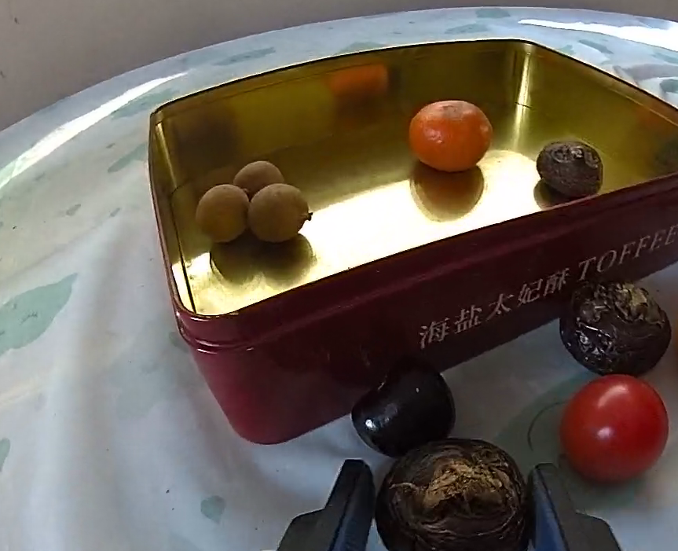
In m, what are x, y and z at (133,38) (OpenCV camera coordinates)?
(-0.298, -0.331, 0.573)

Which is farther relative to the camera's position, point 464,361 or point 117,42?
point 117,42

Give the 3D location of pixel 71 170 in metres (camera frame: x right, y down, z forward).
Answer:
(-0.204, -0.083, 0.319)

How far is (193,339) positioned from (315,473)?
5.1 cm

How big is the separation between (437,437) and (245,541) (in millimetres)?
60

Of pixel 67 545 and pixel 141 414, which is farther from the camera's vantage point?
pixel 141 414

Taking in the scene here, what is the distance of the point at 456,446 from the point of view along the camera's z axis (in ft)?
0.351

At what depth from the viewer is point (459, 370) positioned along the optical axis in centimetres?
14.9

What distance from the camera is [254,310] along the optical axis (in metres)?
0.108

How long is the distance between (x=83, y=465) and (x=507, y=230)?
0.494ft

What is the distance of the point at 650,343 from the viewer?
0.126 m

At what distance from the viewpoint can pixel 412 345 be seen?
0.442 ft

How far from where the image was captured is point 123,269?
0.211 meters

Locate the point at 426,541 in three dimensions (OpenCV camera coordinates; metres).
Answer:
(0.017, 0.057, 0.092)

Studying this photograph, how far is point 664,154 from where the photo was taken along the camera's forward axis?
208mm

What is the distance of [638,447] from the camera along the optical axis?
0.097 metres

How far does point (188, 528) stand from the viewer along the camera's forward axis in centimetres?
11.8

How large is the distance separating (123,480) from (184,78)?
0.407 meters

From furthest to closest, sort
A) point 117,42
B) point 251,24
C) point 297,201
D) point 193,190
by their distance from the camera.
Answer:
point 251,24, point 117,42, point 193,190, point 297,201

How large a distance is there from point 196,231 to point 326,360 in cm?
12.7

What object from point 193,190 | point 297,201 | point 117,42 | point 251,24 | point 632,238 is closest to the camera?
point 632,238

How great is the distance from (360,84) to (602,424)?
0.230 meters

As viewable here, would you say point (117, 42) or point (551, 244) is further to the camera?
point (117, 42)
